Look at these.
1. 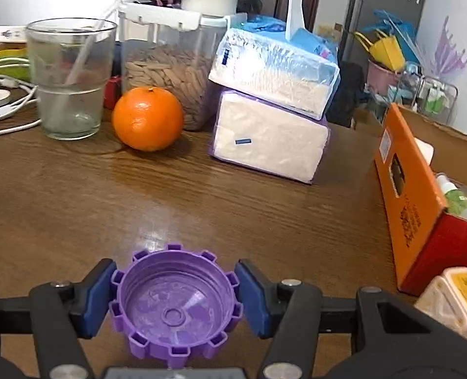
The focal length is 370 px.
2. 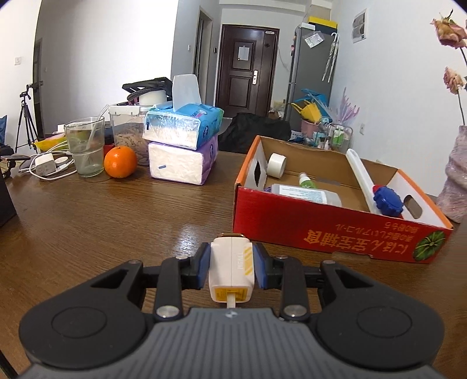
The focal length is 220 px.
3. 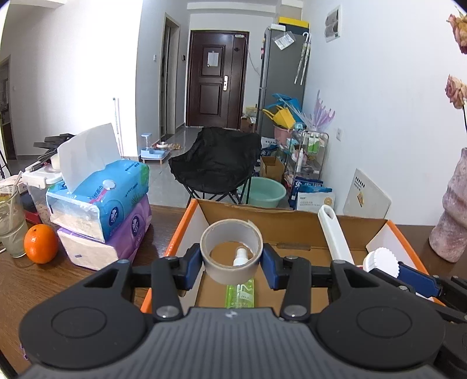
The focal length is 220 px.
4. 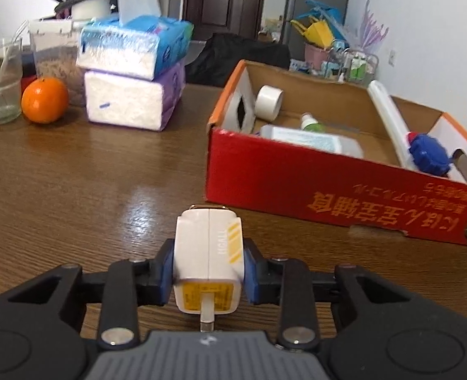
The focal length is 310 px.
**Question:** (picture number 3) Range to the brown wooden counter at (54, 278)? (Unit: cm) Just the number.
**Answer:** 22.0

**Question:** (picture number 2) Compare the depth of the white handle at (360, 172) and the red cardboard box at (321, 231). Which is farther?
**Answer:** white handle

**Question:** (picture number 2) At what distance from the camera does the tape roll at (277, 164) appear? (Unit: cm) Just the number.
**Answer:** 39.6

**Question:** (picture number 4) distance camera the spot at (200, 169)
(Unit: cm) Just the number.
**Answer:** 30.4

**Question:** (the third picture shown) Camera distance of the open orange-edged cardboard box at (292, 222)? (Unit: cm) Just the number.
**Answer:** 31.9

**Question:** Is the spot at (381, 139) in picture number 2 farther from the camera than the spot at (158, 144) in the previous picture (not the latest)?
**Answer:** No

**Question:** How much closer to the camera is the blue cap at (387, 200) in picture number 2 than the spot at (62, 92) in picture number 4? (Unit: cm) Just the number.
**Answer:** 7.2

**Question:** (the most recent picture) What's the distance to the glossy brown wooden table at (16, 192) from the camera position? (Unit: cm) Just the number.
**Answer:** 23.3

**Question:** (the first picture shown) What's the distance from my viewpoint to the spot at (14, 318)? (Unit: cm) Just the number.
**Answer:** 8.4

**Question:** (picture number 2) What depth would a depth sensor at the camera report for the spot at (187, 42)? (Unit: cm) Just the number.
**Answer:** 241.2

